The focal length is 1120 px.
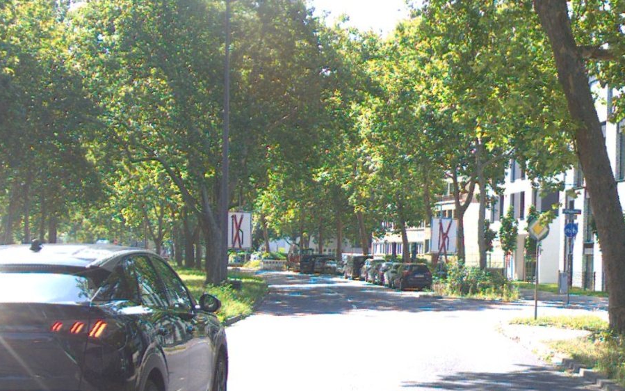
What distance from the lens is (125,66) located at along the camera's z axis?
48.8 meters

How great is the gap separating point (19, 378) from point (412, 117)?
57510mm

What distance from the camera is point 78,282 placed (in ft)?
23.3

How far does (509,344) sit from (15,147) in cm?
3927

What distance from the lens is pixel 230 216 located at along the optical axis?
2014 inches

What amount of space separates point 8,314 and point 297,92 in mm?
47399

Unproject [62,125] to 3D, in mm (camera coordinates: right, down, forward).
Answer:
(-10962, -2901, 51942)

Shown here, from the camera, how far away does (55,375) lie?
6.63 metres

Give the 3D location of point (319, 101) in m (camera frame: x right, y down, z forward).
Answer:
(0.34, -3.90, 49.93)

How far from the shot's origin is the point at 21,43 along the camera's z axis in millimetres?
48397

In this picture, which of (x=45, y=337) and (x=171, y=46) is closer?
(x=45, y=337)

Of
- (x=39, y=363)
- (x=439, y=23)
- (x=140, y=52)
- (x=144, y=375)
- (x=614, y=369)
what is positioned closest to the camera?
(x=39, y=363)

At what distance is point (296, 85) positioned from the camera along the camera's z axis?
180ft

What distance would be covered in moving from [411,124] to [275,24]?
11.3 metres

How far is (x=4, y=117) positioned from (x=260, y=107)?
1065cm

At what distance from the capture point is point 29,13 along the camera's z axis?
50022 mm

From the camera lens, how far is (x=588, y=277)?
202ft

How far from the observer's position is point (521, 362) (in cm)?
1845

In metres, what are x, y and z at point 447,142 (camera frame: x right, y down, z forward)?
(7.04, -2.67, 58.73)

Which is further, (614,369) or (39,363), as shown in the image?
(614,369)

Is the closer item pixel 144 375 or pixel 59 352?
pixel 59 352

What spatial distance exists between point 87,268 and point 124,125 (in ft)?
152

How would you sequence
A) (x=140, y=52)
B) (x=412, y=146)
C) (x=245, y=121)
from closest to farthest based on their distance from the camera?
1. (x=245, y=121)
2. (x=140, y=52)
3. (x=412, y=146)
